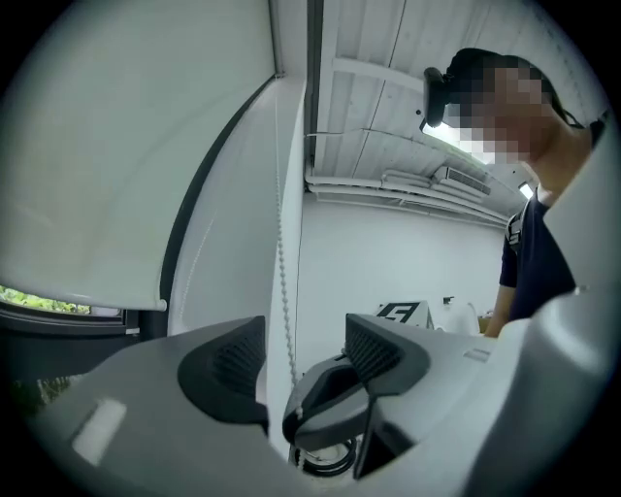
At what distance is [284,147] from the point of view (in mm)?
359

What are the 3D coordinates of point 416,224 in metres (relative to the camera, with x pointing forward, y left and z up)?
(2.061, -1.812, 0.343)

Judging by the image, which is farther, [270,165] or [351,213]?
[351,213]

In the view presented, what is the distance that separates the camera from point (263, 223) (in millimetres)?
282

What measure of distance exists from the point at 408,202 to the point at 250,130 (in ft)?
8.335

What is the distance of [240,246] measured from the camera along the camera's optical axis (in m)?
0.268

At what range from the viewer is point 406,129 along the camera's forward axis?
1194 millimetres

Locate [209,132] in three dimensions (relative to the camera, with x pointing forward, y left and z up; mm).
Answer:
(299, 267, 312)

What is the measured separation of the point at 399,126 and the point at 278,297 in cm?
199.7

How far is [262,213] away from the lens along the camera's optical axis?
11.42 inches

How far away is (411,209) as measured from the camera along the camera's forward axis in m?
2.072

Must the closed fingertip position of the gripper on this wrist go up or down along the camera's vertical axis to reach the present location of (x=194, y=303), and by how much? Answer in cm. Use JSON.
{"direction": "down", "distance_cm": 5.8}

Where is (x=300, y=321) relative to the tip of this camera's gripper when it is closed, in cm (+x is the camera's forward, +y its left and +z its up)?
(150.2, 7.8, -84.6)

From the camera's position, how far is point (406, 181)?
172.2cm

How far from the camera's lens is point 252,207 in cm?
29.5

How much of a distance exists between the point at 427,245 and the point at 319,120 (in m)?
2.301

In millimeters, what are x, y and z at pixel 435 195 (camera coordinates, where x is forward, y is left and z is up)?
(1724, -1940, 754)

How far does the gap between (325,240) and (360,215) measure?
0.670 metres

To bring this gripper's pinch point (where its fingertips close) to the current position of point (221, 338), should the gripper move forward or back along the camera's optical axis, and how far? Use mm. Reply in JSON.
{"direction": "back", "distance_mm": 55}

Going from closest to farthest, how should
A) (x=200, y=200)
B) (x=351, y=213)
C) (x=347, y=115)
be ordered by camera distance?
(x=200, y=200)
(x=347, y=115)
(x=351, y=213)

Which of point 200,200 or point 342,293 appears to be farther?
point 342,293

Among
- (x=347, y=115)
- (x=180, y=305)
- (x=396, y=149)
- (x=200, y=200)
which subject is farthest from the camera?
(x=396, y=149)

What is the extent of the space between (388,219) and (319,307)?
64.45 inches

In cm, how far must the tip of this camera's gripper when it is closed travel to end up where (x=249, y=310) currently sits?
16.9

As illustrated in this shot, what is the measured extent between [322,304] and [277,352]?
1510mm

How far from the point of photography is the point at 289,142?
36.6cm

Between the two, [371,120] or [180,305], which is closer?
[180,305]
